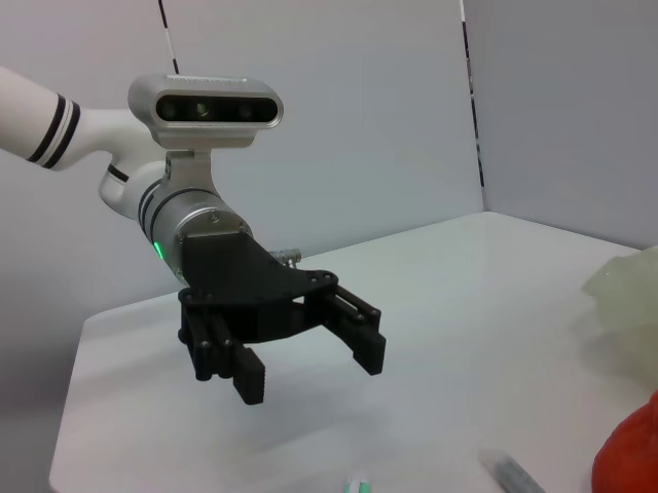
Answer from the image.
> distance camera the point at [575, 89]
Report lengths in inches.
The point at [575, 89] sits about 27.8 in away.
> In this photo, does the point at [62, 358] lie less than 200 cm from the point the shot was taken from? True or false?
true
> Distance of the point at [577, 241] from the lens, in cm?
Depth: 74.4 cm.
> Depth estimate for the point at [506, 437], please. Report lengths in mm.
I'd say 398 mm.
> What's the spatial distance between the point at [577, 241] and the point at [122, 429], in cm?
They're about 54.0 cm apart.
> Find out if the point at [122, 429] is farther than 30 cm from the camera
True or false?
true
